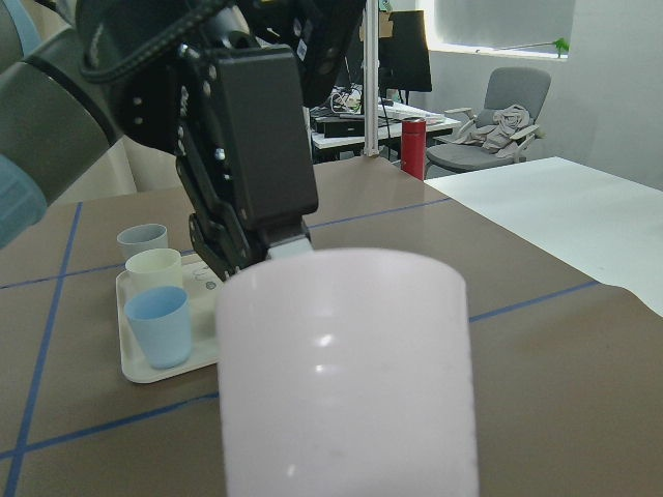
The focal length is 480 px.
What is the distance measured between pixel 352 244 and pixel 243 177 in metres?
0.71

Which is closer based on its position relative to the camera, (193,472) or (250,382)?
(250,382)

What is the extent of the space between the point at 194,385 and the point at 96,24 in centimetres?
45.4

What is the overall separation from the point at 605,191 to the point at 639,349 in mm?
895

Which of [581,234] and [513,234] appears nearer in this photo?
[513,234]

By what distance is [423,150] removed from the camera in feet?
4.15

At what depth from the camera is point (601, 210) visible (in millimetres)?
1230

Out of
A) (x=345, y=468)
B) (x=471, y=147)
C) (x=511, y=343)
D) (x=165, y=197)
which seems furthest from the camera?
(x=471, y=147)

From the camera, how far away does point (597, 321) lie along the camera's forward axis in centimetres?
65.7

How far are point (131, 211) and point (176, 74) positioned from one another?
956mm

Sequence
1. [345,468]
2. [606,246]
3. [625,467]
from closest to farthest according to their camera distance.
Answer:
[345,468]
[625,467]
[606,246]

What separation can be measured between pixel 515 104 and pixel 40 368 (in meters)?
2.81

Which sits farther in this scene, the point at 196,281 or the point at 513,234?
the point at 513,234

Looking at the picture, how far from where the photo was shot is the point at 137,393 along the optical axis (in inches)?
22.45

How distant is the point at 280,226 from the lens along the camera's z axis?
207 mm

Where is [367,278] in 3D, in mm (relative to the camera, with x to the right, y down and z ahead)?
(10, 9, 134)

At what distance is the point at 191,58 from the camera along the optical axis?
0.20 m

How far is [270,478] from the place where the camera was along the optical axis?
0.13 metres

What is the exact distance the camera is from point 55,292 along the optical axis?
2.589 ft

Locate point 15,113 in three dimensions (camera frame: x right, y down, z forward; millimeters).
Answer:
(-169, -71, 254)

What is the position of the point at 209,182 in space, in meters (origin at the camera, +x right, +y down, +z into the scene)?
(-0.057, -0.030, 0.221)

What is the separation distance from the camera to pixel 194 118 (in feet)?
0.74

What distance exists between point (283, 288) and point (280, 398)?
30mm
